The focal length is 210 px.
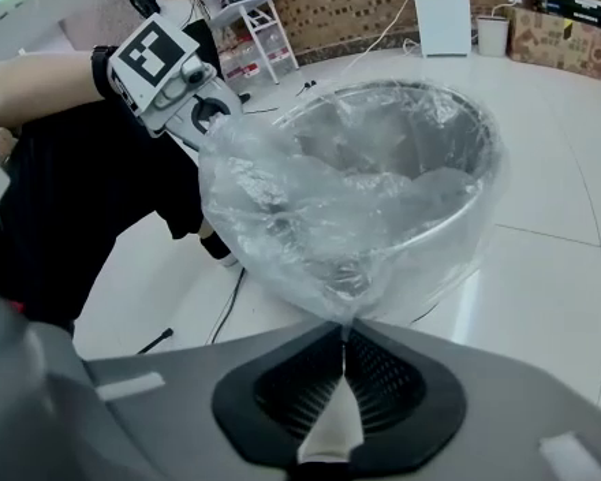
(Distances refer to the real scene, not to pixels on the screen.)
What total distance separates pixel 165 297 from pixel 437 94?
0.88 m

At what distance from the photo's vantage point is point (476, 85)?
1.726ft

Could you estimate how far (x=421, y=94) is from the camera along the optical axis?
0.17 m

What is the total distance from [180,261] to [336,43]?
2.03 meters

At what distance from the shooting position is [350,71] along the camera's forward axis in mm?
1072

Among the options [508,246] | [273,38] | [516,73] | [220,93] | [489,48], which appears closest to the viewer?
[220,93]

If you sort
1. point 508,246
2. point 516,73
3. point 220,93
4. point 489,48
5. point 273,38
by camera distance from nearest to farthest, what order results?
point 220,93, point 508,246, point 516,73, point 489,48, point 273,38

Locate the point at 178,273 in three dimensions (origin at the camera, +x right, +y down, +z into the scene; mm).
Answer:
(-433, 122, 710)

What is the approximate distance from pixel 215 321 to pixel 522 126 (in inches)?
42.57

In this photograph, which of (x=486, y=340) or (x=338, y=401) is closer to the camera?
(x=486, y=340)

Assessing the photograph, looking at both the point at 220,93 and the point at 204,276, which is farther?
the point at 204,276

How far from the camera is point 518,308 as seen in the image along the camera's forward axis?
0.23 meters

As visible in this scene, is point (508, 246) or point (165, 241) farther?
point (165, 241)

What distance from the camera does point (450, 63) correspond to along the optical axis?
2.273 feet

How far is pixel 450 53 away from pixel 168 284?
1.83 m

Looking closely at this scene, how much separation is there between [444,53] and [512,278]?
1371 mm

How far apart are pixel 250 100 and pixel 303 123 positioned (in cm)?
172.5

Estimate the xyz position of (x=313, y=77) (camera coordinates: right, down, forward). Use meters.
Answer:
(0.045, -1.210, 1.275)

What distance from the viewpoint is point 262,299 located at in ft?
1.62

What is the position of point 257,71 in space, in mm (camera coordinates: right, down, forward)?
(-472, -1527, 1577)

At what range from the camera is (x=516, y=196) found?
301 mm

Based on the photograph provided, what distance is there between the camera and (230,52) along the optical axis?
66.76 inches

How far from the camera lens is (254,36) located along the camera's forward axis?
48.04 inches
